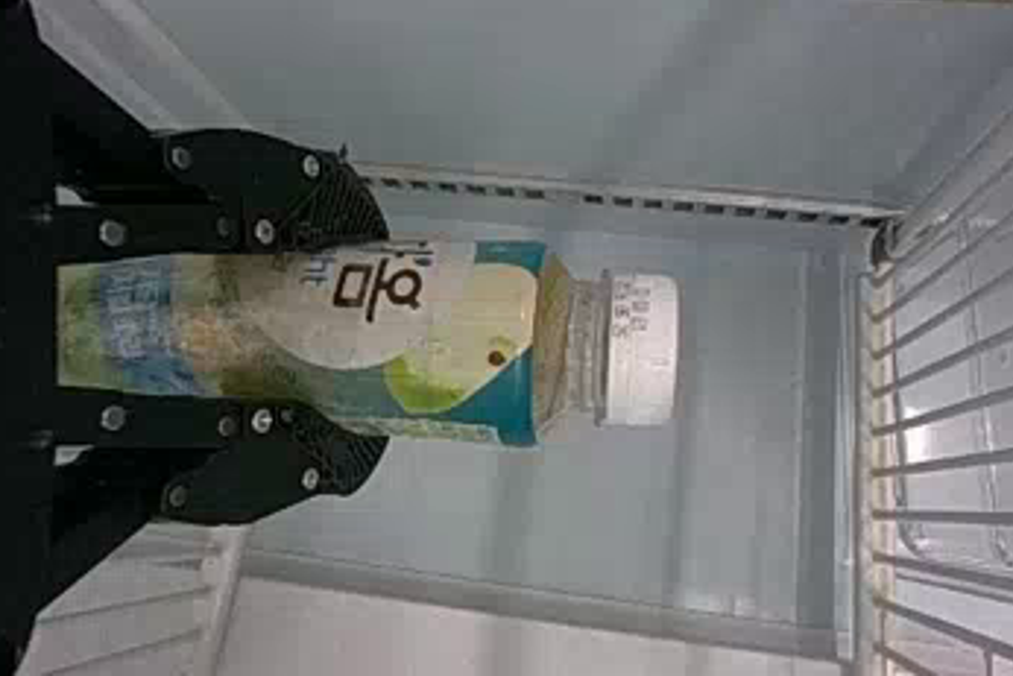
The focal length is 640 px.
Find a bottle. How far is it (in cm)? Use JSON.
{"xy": [440, 340], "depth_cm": 14.0}
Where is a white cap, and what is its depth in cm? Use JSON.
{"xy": [642, 352], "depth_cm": 14.1}
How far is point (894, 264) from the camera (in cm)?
27.1
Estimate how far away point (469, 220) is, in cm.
33.0
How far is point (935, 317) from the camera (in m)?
0.228
